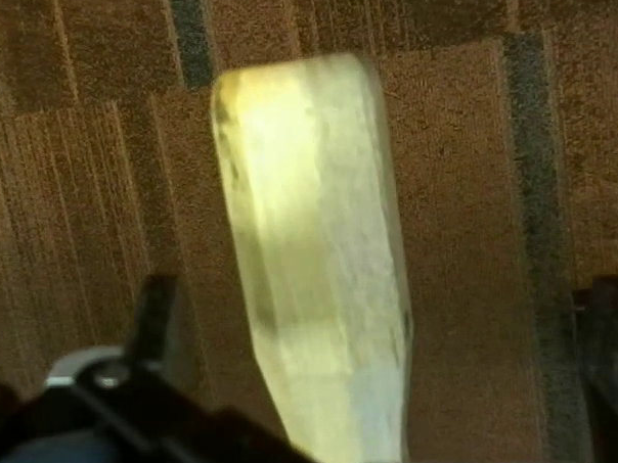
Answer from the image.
Could you estimate how far the spot at column 464, row 311 is from the camera?

40.9 in

Does the spot at column 609, row 113 appear closer to the camera than the spot at column 165, row 408 in this picture? Reply YES or NO.

NO

If you measured straight from the spot at column 82, row 113 to the spot at column 464, row 311 with a ruler, what would you get?

24.5 in

What's the range from the camera to the spot at column 80, row 247?

46.0 in

Relative to the camera, is the spot at column 441, row 334 nearer than the spot at column 270, row 255? Reply YES or NO.

NO

Quick check: how far is the spot at column 609, row 113 from the spot at column 270, row 255?

34.1 in

How far off is the spot at column 441, row 334 from the spot at column 80, row 247?

22.3 in

what is distance of the spot at column 82, row 113 to the camera

43.5 in

